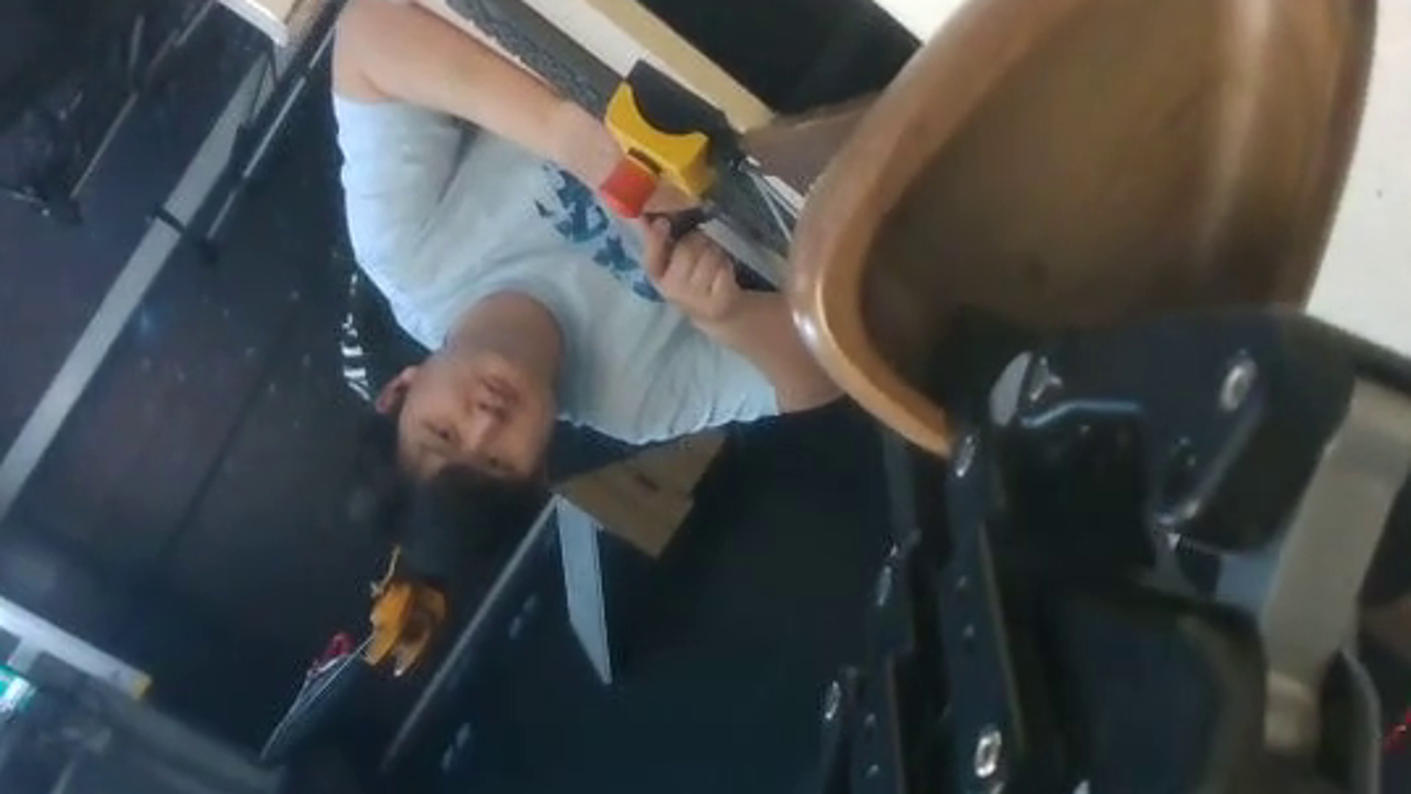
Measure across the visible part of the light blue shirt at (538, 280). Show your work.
Physical size ≈ 52.7 cm
Edges: (343, 179), (777, 404)
Size in the image = √((777 − 343)² + (404 − 179)²) = 489 px
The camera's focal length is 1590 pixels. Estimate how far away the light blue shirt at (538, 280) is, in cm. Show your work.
Depth = focal length × physical size / size in the image = 1590 × 52.7 / 489 = 171.4 cm
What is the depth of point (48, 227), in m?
4.20
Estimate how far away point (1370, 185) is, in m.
0.50
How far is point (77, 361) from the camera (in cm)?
430.9
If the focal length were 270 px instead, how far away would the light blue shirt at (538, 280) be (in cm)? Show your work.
Depth = focal length × physical size / size in the image = 270 × 52.7 / 489 = 29.1 cm
